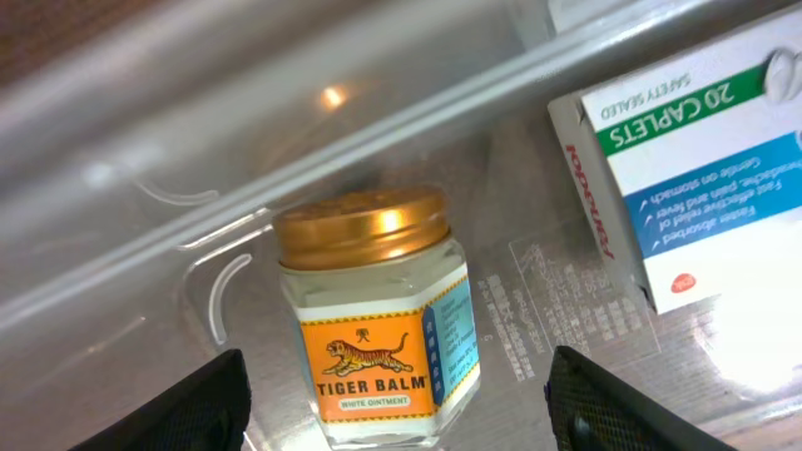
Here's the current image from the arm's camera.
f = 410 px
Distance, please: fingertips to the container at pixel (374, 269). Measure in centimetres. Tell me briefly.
2.6 centimeters.
